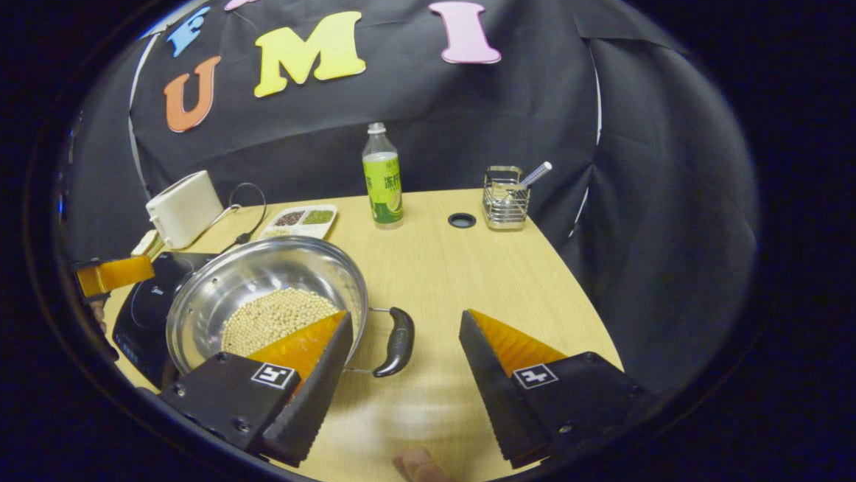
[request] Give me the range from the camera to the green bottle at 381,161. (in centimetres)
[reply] Roughly 38 centimetres from the viewpoint.
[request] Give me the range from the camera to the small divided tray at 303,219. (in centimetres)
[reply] Roughly 49 centimetres from the viewpoint.
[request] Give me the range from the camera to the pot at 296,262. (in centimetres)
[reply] Roughly 31 centimetres from the viewpoint.
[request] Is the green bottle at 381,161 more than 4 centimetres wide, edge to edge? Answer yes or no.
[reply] Yes.
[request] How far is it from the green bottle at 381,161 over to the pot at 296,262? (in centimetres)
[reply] Best guess: 23 centimetres.
